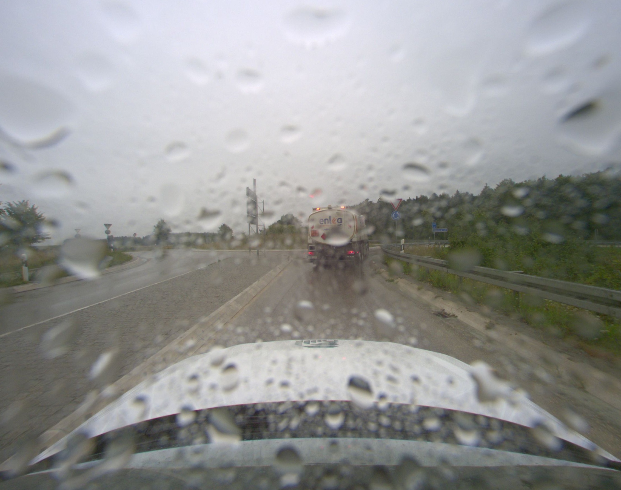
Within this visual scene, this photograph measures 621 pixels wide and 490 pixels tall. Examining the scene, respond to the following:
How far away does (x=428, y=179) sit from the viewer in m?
16.1

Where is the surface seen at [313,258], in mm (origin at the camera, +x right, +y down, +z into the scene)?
(145, 640, 12900)

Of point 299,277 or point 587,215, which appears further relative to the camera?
point 587,215

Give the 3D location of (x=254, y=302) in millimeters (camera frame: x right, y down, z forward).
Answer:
(-1351, 1367, 6415)

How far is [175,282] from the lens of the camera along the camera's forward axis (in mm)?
8839

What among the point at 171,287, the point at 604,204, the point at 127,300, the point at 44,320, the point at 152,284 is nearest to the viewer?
the point at 44,320

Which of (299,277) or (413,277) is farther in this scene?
(299,277)

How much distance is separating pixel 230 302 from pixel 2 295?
8.59 metres

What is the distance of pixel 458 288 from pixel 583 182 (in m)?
59.3

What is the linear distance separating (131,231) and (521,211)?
55.6 meters

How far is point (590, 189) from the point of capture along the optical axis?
145ft

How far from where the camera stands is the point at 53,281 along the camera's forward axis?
10635 millimetres

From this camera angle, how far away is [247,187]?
15894 mm

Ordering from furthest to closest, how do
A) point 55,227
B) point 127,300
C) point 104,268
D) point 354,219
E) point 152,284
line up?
1. point 55,227
2. point 104,268
3. point 354,219
4. point 152,284
5. point 127,300

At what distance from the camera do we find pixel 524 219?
765 inches

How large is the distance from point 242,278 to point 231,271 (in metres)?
1.88

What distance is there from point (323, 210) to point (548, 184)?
5603 centimetres

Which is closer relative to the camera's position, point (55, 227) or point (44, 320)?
point (44, 320)

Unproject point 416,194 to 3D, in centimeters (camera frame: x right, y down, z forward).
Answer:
(662, -314, 1653)

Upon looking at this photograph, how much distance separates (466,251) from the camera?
12.5 meters

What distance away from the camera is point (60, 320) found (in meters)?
4.73

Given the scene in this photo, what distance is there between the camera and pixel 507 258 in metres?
11.2

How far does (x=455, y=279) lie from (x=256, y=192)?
13969mm
